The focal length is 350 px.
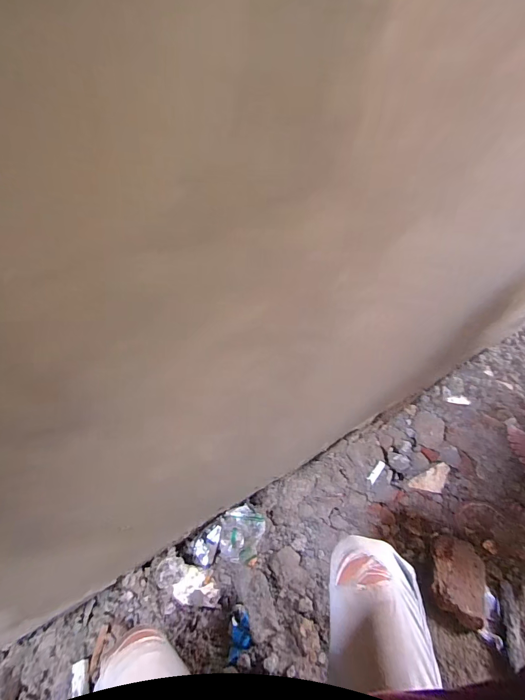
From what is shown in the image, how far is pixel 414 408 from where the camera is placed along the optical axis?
1.115 metres

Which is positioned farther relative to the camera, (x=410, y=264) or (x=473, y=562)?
(x=473, y=562)

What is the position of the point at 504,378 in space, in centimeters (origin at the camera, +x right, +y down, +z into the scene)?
(81.6, 9.6, 118.9)

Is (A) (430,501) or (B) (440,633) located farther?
(A) (430,501)

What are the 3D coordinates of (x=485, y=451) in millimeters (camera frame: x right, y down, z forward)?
(660, 300, 1041)

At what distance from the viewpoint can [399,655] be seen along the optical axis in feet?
1.579

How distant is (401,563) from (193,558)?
50.0 centimetres

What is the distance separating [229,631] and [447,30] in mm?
994

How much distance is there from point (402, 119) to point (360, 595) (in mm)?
602

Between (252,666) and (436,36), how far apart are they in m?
0.992

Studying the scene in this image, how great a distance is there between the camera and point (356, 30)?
8.32 inches

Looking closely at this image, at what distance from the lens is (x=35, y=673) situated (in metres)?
0.713

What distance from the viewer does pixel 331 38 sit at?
207 millimetres

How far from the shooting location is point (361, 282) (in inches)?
16.92

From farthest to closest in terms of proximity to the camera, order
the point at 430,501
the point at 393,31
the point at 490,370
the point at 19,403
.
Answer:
the point at 490,370 → the point at 430,501 → the point at 19,403 → the point at 393,31

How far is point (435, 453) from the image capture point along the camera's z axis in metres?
1.033

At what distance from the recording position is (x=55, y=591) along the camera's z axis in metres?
0.583

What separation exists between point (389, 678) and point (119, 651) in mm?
428

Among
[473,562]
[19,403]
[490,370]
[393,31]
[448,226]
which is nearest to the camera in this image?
[393,31]

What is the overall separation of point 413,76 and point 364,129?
49 millimetres

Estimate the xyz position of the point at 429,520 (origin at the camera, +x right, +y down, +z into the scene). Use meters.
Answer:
(0.425, 0.434, 0.895)

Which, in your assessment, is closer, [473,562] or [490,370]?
[473,562]

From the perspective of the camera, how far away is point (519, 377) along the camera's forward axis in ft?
3.946
